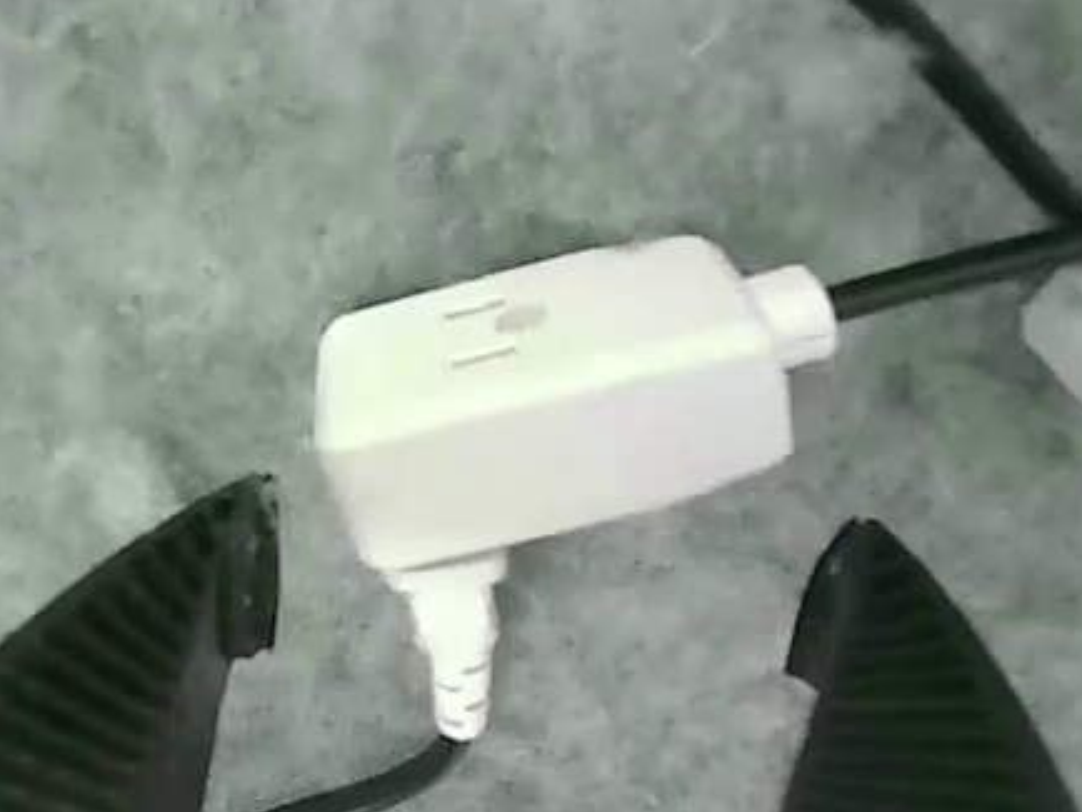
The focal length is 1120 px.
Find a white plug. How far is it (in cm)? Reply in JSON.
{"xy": [545, 398], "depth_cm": 11.6}
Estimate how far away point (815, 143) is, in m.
0.134
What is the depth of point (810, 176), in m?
0.135
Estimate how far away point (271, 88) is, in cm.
13.2
